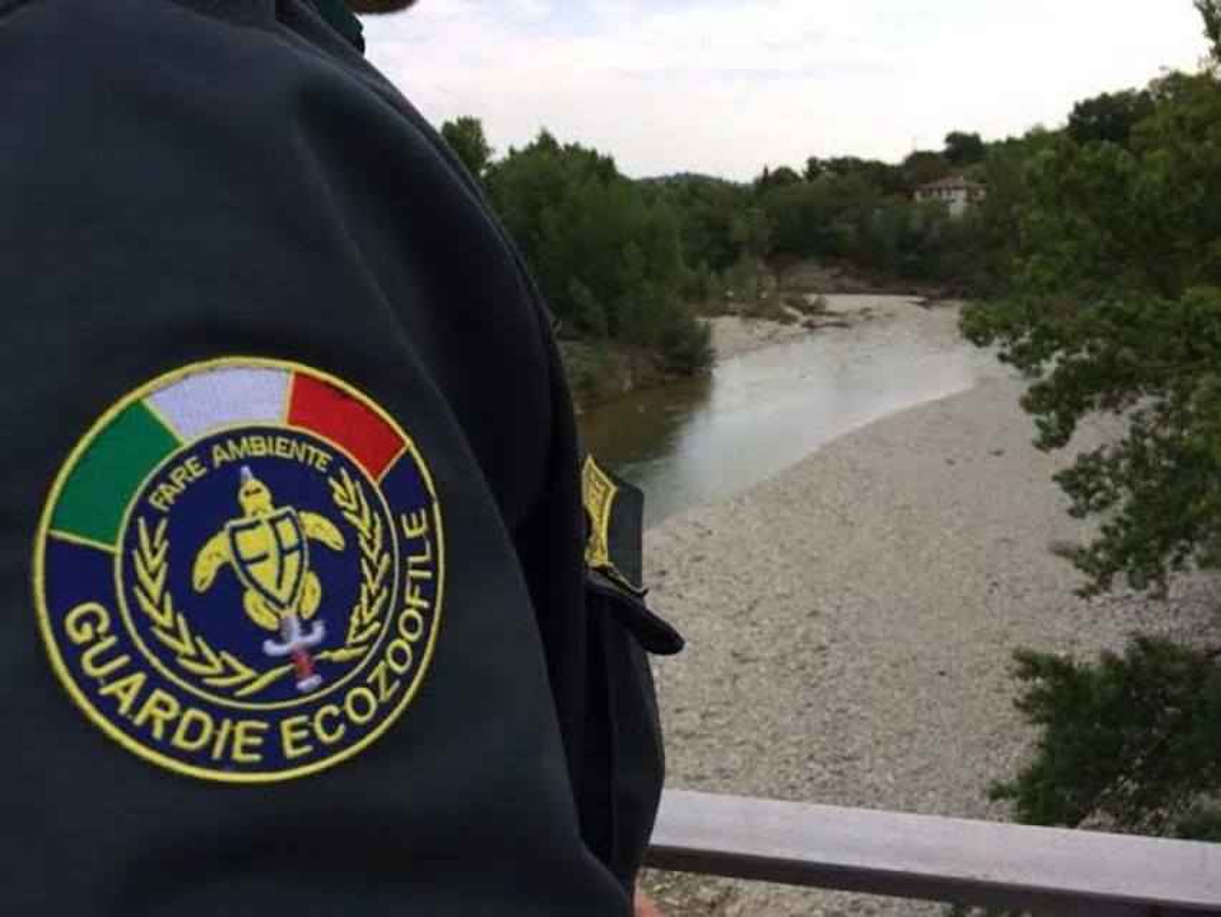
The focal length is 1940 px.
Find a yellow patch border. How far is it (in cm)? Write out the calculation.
Pixel: (45, 536)
Endpoints: (212, 360), (238, 781)
Apparent size = √((238 - 212)² + (781 - 360)²) = 422 px
Real size ≈ 8.9 cm
Depth = focal length · real size / apparent size = 1940 · 8.9 / 422 = 40.9 cm
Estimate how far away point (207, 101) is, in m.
0.438
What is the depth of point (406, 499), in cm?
44.6
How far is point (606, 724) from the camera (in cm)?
60.2
